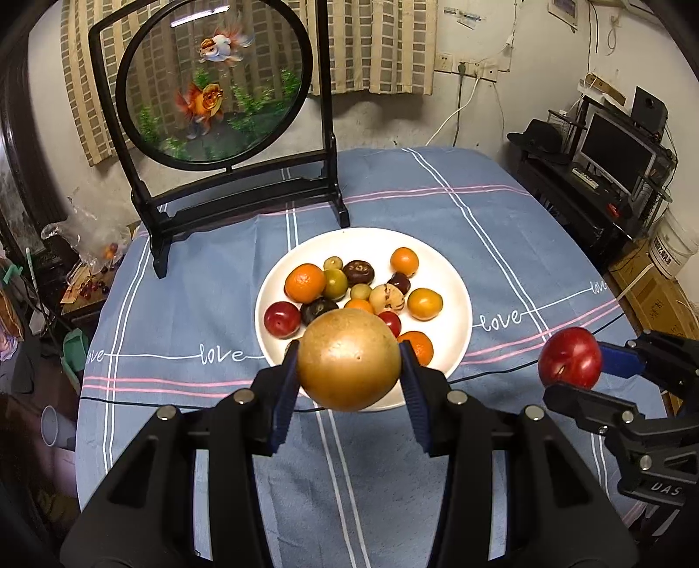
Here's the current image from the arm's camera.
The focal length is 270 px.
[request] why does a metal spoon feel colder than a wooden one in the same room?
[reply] metal conducts heat away from your hand faster than wood does.
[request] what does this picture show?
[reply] a black gripper holds a round golden-brown fruit above a table with a plate of assorted fruit on it.
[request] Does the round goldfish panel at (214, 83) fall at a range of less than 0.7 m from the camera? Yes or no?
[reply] yes
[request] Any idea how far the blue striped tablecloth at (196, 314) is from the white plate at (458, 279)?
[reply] 0.356 m
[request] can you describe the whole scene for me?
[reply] a table with a cloth on it stands in a cluttered room, with a plate of mixed fruit in the middle and a round framed goldfish picture on a dark stand behind it. two black grippers reach in from the bottom and the right, each holding a fruit. in the background there are patterned curtains, a computer monitor on a black desk and some cardboard boxes.
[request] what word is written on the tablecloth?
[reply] love, in white cursive
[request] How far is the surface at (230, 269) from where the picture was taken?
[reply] 0.378 m
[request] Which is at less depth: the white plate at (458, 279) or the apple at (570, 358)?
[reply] the apple
